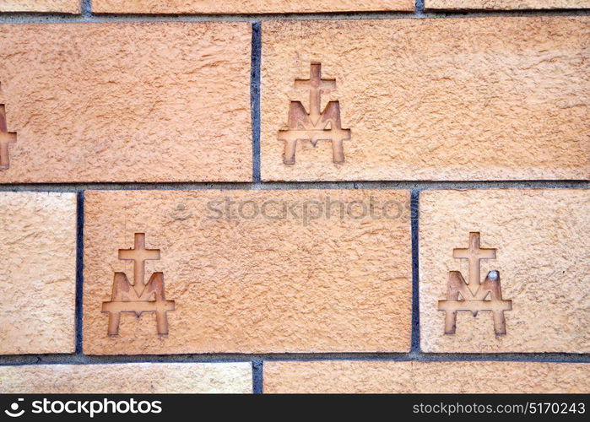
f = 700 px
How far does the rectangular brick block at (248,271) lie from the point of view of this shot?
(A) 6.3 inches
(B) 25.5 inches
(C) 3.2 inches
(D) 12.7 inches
(B) 25.5 inches
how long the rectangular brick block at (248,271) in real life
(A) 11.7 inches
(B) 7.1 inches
(A) 11.7 inches
